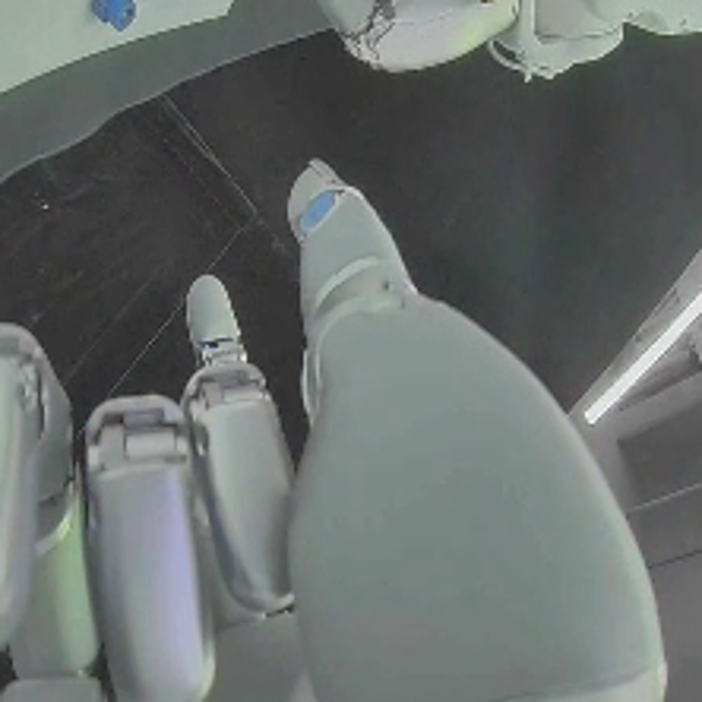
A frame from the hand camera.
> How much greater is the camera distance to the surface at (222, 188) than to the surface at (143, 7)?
~68.8 cm
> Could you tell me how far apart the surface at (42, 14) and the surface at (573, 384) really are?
~123.2 cm
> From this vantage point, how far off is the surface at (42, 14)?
~15.8 cm
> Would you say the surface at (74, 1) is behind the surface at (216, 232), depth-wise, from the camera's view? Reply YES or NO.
NO
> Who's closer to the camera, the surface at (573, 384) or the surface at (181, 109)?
the surface at (181, 109)
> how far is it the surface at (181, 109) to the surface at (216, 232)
~24.2 cm
